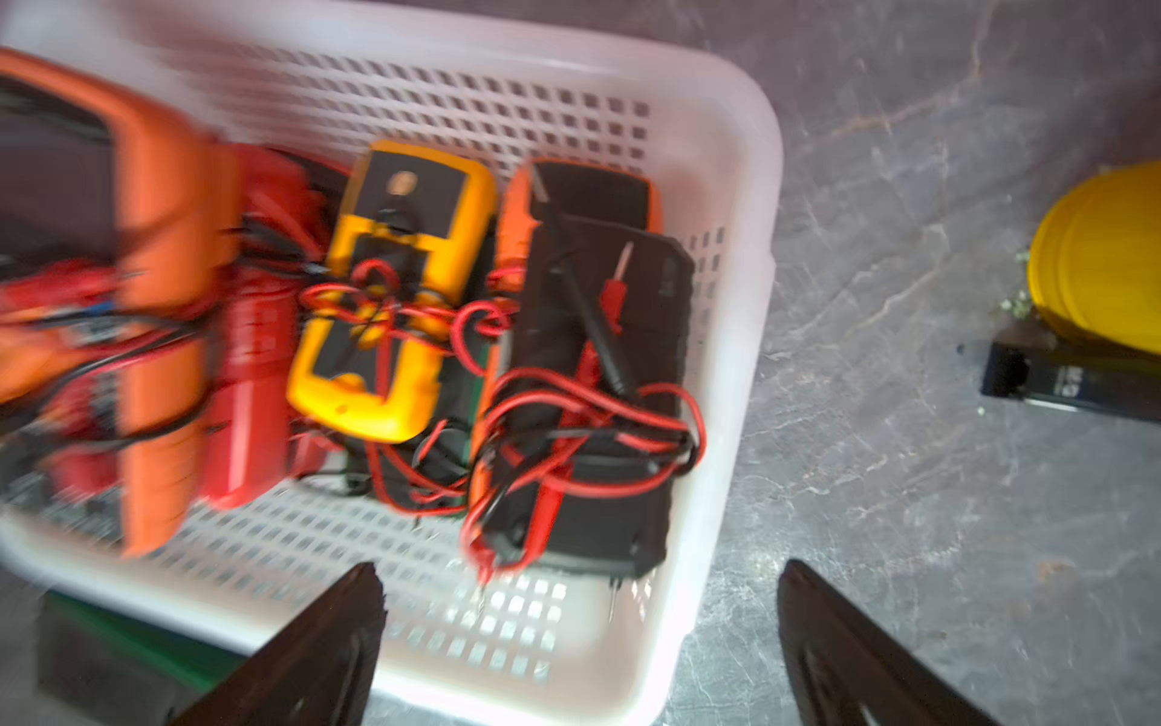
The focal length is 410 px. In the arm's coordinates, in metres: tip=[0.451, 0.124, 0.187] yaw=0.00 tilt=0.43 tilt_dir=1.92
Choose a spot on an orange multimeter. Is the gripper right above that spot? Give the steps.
Orange multimeter: at (118, 185)
Where the gripper would land: (596, 507)
Error right in the picture ≈ -0.151 m
Error up in the picture ≈ 0.098 m
Picture right, in the arm's axes = (cos(yaw), sin(yaw)) = (cos(0.00), sin(0.00)) = (1.000, 0.000)
Picture up, in the arm's axes = (-sin(yaw), cos(yaw)) = (0.000, 1.000)
Move = error right × picture right + error up × picture up = -0.151 × (1.000, 0.000) + 0.098 × (0.000, 1.000) = (-0.151, 0.098) m
New position = tip + move = (0.451, 0.124) + (-0.151, 0.098) = (0.300, 0.222) m
Length of the move = √((-0.151)² + 0.098²) = 0.180 m
Lined up (within 0.02 m)? 0.180 ≥ 0.02, so no
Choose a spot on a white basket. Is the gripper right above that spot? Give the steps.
White basket: at (308, 74)
Where the gripper would land: (596, 507)
Error right in the picture ≈ -0.138 m
Error up in the picture ≈ 0.165 m
Picture right, in the arm's axes = (cos(yaw), sin(yaw)) = (cos(0.00), sin(0.00)) = (1.000, 0.000)
Picture up, in the arm's axes = (-sin(yaw), cos(yaw)) = (0.000, 1.000)
Move = error right × picture right + error up × picture up = -0.138 × (1.000, 0.000) + 0.165 × (0.000, 1.000) = (-0.138, 0.165) m
New position = tip + move = (0.451, 0.124) + (-0.138, 0.165) = (0.313, 0.289) m
Length of the move = √((-0.138)² + 0.165²) = 0.215 m
Lined up (within 0.02 m)? 0.215 ≥ 0.02, so no
